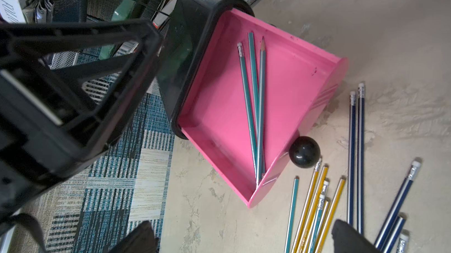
Determine the vertical component, in the gripper camera image, of the pencil near column 239, row 44's offset from the gripper's pointing line.

I'd say 6.9 cm up.

Would a 6 cm advance of the TCP along its approach vector fall short of the black knob? (yes/no)

Yes.

Compute the lateral displacement of the pencil near column 239, row 44 from the center of the fingertips.

0.7 cm to the left, approximately.

